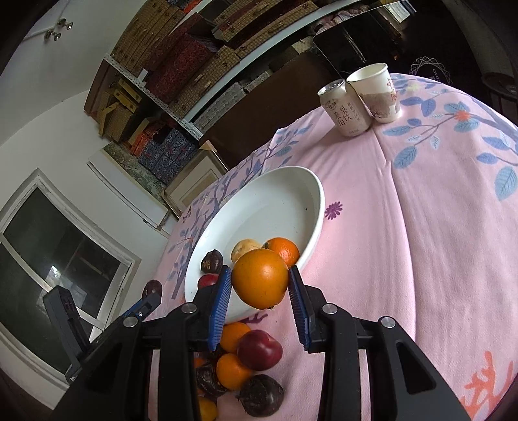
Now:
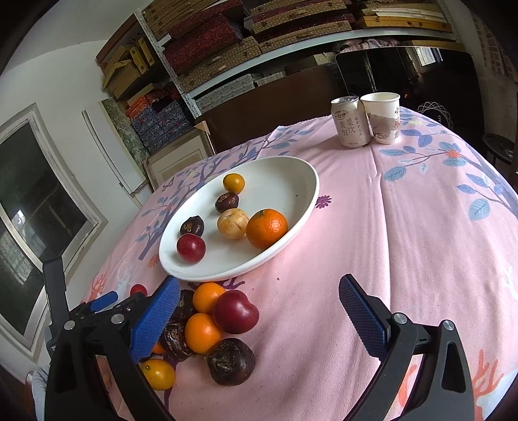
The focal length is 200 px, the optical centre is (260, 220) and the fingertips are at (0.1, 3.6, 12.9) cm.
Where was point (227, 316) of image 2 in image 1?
[251, 356]
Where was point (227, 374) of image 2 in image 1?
[256, 409]
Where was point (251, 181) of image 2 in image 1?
[259, 201]
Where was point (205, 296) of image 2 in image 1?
[230, 338]
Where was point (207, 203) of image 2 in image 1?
[223, 233]
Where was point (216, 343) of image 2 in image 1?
[245, 380]
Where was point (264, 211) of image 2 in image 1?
[270, 242]
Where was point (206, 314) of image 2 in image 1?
[233, 354]
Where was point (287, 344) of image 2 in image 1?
[312, 375]
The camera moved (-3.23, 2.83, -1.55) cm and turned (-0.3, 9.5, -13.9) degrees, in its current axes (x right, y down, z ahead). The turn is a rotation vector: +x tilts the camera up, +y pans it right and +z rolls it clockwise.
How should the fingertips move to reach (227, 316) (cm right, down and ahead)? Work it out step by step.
In image 1: (251, 356)
Lens distortion: too large to triangulate
Estimated depth ~ 15.3 cm
Right of the camera ~ -2.7 cm
Down from the camera ~ 8.1 cm
From the fingertips = (right, down, depth) - fingertips = (-2.7, 8.1, 15.3) - (0.1, 3.6, 12.9) = (-2.8, 4.5, 2.4) cm
Between the fingers? no
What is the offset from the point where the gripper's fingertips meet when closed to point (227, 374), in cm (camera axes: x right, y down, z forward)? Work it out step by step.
In image 1: (256, 409)
Lens distortion: too large to triangulate
Estimated depth ~ 12.1 cm
Right of the camera ~ -2.6 cm
Down from the camera ~ 12.0 cm
From the fingertips = (right, down, depth) - fingertips = (-2.6, 12.0, 12.1) - (0.1, 3.6, 12.9) = (-2.7, 8.4, -0.8) cm
Between the fingers? no
